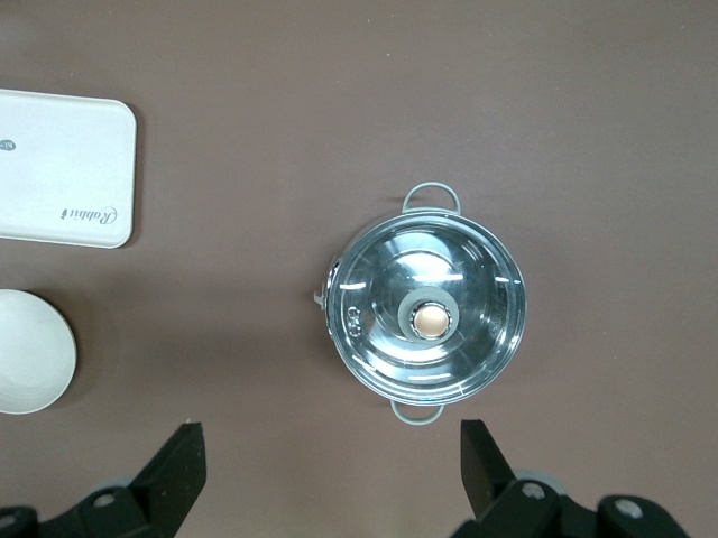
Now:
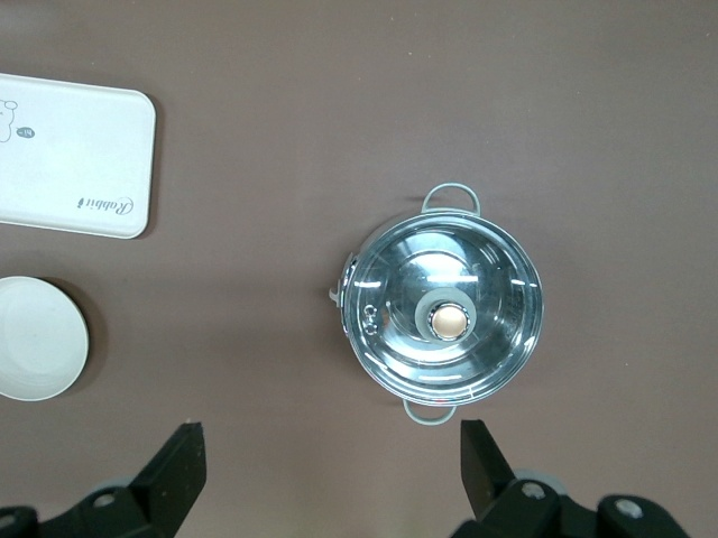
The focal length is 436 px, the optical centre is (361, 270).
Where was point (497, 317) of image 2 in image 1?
[483, 315]
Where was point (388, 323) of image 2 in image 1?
[374, 324]
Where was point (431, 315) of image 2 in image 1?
[413, 315]
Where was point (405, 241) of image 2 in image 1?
[391, 241]
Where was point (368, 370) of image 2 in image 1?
[353, 371]
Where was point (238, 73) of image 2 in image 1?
[217, 79]
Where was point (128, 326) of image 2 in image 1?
[116, 336]
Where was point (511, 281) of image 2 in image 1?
[494, 279]
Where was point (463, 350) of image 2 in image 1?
[450, 349]
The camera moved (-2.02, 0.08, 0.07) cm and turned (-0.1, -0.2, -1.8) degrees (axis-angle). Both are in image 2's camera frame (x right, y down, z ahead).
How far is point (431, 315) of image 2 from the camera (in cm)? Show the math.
Same point in image 1: (413, 315)
Lens distortion: small
Without the rotation = (413, 315) rotated by (0.1, 0.2, 1.8) degrees = (413, 316)
Shift in x = 413 - 431 = -18 px
Pixels from centre = 413 - 361 = 52 px
Depth = (focal length * move right - pixels from centre * move ahead) / shift = (436 * (-2.02) - 52 * 0.07) / (-18) = (-880.72 - 3.64) / (-18) = -884.36 / (-18) = 49.1 cm
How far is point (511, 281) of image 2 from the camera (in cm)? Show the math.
Same point in image 1: (494, 279)
Lens distortion: small
Without the rotation = (494, 279) rotated by (0.1, 0.2, 1.8) degrees = (495, 282)
Shift in x = 495 - 511 = -16 px
Pixels from centre = 495 - 361 = 134 px
Depth = (focal length * move right - pixels from centre * move ahead) / shift = (436 * (-2.02) - 134 * 0.07) / (-16) = (-880.72 - 9.38) / (-16) = -890.1 / (-16) = 55.6 cm
